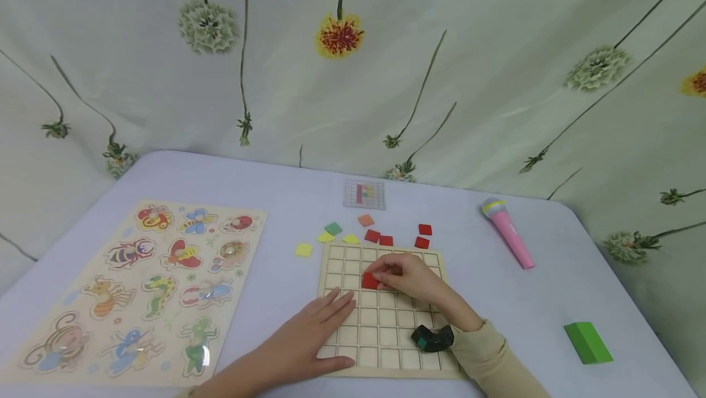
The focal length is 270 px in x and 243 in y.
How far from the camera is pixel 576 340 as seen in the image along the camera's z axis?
41.8cm

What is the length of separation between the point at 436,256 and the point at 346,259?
0.559ft

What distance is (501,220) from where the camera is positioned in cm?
57.0

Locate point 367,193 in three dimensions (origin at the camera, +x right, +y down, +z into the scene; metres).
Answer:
(0.033, -0.014, 0.613)

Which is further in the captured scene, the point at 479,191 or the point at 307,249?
the point at 479,191

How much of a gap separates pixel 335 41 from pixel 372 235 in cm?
36.4

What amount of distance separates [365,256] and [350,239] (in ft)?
0.15

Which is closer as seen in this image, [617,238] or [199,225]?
[199,225]

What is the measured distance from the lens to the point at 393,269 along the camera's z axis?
0.46m

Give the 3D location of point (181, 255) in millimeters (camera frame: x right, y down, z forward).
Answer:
(-272, 100, 452)

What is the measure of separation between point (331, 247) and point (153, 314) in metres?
0.27

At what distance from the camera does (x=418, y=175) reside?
64.5 cm

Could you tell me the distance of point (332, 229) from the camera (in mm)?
527

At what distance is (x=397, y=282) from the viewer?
0.41 m

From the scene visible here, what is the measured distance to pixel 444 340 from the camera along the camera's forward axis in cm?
37.0

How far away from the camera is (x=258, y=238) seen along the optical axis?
49.5 cm

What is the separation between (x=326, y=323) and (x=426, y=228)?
0.945 feet

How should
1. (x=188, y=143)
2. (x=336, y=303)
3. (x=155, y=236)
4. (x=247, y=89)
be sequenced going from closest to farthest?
(x=336, y=303) < (x=155, y=236) < (x=247, y=89) < (x=188, y=143)

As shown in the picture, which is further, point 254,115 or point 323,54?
point 254,115

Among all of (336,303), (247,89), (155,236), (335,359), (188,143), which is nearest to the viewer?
(335,359)

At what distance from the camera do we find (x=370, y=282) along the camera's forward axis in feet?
1.47

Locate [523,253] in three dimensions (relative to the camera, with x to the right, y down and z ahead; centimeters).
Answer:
(33.6, 11.9, 52.0)

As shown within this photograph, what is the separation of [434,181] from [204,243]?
499 mm
